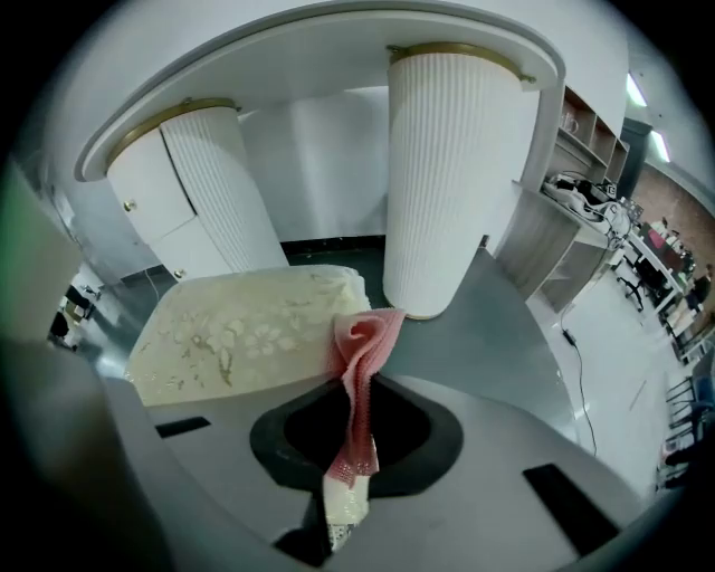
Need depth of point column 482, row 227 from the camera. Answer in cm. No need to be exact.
approx. 33 cm
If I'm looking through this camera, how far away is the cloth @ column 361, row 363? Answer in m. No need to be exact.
approx. 0.09 m
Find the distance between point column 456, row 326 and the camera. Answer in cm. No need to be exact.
approx. 56 cm
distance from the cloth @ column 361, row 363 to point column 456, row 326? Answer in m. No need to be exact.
approx. 0.60 m
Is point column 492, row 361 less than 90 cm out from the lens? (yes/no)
yes
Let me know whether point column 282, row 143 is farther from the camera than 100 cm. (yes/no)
no
